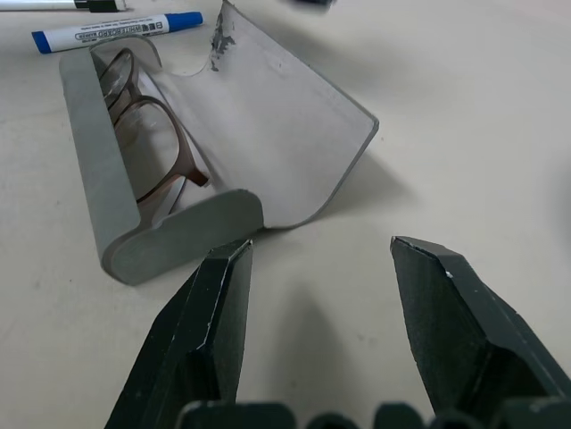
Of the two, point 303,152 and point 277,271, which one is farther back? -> Between point 303,152 and point 277,271, the one lying at greater depth is point 303,152.
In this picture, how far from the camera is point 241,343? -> Seen from the camera, point 241,343 lies at a depth of 0.087 meters.
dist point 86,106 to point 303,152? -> From point 86,106 to point 303,152 it is 0.100 meters.
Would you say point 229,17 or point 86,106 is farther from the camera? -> Between point 229,17 and point 86,106, the greater distance from the camera belongs to point 229,17.
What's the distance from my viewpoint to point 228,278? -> From where the picture was taken, point 228,278 is about 0.075 meters away.
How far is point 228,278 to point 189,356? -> Taking depth into account, point 228,278 and point 189,356 are 0.018 meters apart.
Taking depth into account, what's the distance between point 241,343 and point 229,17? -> Between point 241,343 and point 229,17, the distance is 0.198 meters.
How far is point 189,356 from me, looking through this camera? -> The distance from the camera to point 189,356 comes out to 0.061 meters.
